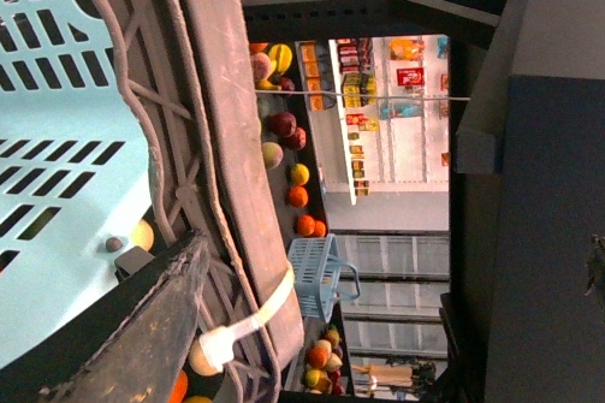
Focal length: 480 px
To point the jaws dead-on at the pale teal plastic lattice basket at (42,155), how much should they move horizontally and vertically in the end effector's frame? left: 19.7 centimetres / down: 7.9 centimetres
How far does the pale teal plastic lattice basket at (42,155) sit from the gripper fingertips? 27.2 centimetres
